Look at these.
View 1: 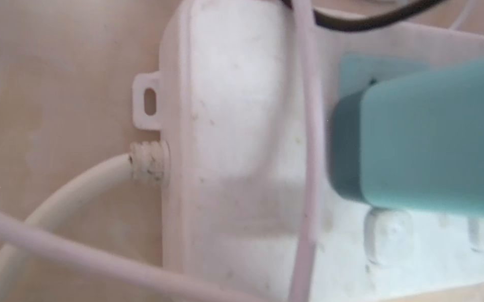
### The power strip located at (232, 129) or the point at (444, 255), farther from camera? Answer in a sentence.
Depth comparison of the power strip located at (232, 129) and the point at (444, 255): the farther is the point at (444, 255).

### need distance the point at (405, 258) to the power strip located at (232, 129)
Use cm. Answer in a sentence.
Measured in 3D, the distance from the point at (405, 258) to the power strip located at (232, 129) is 6.5 cm.

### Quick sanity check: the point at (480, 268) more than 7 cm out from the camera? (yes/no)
Yes.

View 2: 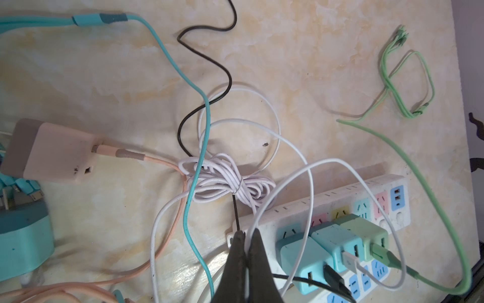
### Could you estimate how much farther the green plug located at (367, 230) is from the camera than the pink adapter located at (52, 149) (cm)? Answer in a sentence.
The difference in camera distance, the green plug located at (367, 230) minus the pink adapter located at (52, 149), is 6.3 cm.

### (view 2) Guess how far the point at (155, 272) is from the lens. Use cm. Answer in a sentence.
The distance from the camera to the point at (155, 272) is 16.9 cm.

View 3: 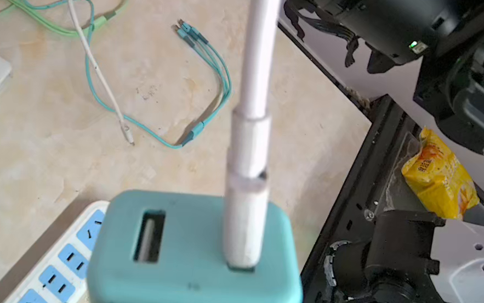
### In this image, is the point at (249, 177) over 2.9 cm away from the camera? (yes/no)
Yes.

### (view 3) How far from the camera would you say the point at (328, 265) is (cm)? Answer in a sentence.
Relative to the camera, the point at (328, 265) sits at a depth of 50.9 cm.

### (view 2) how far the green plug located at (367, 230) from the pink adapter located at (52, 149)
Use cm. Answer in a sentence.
Measured in 3D, the distance from the green plug located at (367, 230) to the pink adapter located at (52, 149) is 30.8 cm.

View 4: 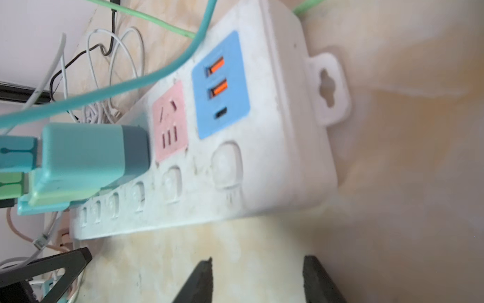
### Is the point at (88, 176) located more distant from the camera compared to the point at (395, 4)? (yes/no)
Yes.

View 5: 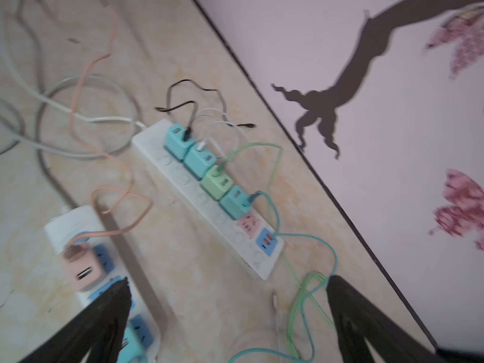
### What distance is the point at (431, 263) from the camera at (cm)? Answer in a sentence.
The distance from the camera to the point at (431, 263) comes out to 49.2 cm.

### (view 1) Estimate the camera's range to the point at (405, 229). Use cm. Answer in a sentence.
The photo places the point at (405, 229) at a depth of 10.5 cm.

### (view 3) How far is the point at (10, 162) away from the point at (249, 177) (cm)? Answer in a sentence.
A straight line from the point at (10, 162) to the point at (249, 177) would be 38.6 cm long.

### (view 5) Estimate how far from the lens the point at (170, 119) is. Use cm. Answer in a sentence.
Relative to the camera, the point at (170, 119) sits at a depth of 39.5 cm.

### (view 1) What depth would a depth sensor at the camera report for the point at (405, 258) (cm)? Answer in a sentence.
Looking through the camera, the point at (405, 258) is about 10.5 cm away.

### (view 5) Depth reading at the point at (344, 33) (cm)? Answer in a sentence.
The point at (344, 33) is at a depth of 42.5 cm.

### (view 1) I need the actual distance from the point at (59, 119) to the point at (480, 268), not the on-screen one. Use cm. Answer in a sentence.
distance from the point at (59, 119) to the point at (480, 268) is roughly 14.1 cm

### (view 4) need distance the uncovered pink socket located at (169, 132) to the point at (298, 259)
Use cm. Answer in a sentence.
Between the uncovered pink socket located at (169, 132) and the point at (298, 259), the distance is 8.5 cm.

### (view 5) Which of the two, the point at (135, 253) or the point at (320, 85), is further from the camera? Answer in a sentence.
Between the point at (320, 85) and the point at (135, 253), the one that lies farther from the camera is the point at (320, 85).

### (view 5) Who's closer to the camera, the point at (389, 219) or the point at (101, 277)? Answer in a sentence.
In the depth comparison of the point at (389, 219) and the point at (101, 277), the closer one is the point at (101, 277).

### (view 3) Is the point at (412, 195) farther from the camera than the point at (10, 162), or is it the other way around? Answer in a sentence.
From the camera's viewpoint, the farther of the point at (412, 195) and the point at (10, 162) is the point at (412, 195).

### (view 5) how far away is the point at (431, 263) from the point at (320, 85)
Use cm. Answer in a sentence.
Taking depth into account, the point at (320, 85) and the point at (431, 263) are 45.0 cm apart.

